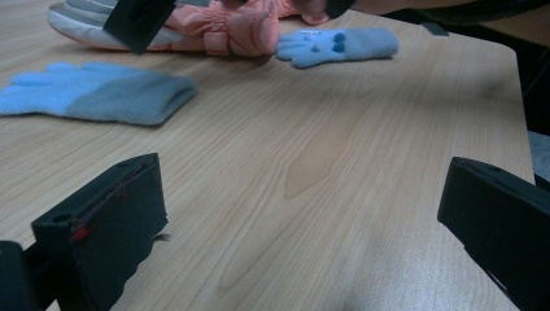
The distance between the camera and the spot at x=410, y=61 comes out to 30 cm.
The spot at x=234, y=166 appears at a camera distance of 17 cm.
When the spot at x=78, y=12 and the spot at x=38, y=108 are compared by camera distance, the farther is the spot at x=78, y=12.
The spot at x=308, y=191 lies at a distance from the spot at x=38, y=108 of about 19 cm.
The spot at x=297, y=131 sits 20 cm from the camera.
